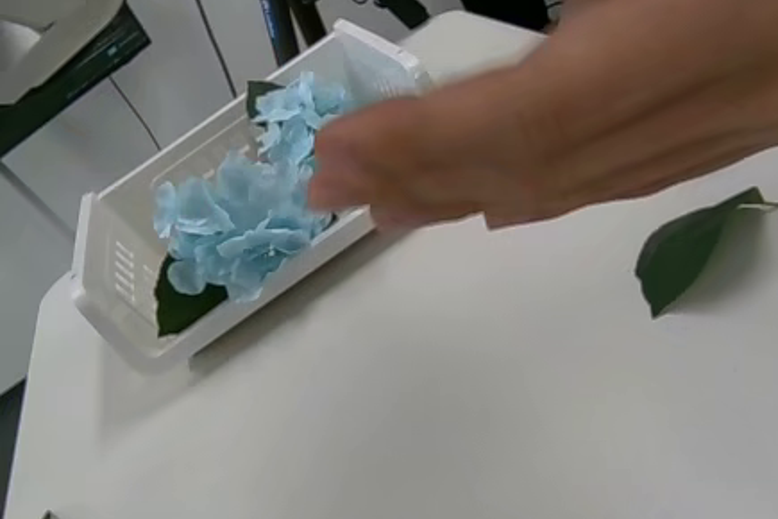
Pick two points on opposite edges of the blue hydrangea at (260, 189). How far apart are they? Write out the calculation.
Physical size ≈ 10.2 cm
Opposite edges: (229, 154), (308, 244)
Apparent size = √((308 - 229)² + (244 - 154)²) = 120 px
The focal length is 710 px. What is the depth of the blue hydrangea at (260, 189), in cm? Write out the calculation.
Depth = focal length · physical size / apparent size = 710 · 10.2 / 120 = 60.3 cm
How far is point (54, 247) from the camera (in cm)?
227.8
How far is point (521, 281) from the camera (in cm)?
52.0
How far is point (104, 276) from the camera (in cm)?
66.3
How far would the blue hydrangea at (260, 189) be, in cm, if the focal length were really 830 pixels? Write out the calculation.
Depth = focal length · physical size / apparent size = 830 · 10.2 / 120 = 70.5 cm
